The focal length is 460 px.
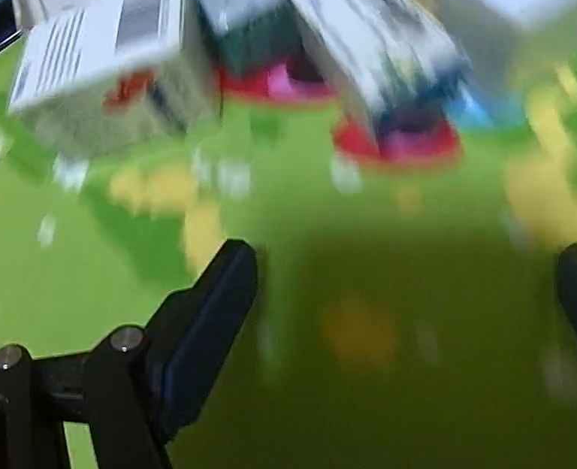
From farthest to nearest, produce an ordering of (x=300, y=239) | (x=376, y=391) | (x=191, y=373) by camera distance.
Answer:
1. (x=300, y=239)
2. (x=376, y=391)
3. (x=191, y=373)

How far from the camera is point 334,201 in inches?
5.30

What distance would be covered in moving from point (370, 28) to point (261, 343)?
0.095 m

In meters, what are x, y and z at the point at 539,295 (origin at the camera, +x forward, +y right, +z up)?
(0.108, 0.064, -0.019)

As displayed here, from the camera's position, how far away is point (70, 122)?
0.141 meters

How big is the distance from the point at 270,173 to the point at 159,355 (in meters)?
0.075

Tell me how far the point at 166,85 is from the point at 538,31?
112 millimetres

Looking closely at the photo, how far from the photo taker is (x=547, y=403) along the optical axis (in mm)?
98

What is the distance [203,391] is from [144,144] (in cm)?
9.8

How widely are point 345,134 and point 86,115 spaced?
0.087 m

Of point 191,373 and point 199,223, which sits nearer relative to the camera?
point 191,373

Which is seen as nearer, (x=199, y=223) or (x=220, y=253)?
(x=220, y=253)

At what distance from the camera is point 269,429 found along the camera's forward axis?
115mm

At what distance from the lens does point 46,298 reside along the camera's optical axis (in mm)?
148

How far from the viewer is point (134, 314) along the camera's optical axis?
0.450 ft

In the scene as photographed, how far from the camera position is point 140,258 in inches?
5.67

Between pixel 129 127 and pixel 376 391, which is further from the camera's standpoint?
pixel 129 127

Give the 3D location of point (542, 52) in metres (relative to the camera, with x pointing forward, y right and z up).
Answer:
(0.113, 0.074, 0.052)

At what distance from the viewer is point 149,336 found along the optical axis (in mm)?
90

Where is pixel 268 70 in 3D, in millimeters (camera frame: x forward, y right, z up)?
(161, -9, 59)

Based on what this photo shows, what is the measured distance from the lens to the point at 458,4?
11.3cm

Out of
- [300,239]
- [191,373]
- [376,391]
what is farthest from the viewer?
[300,239]
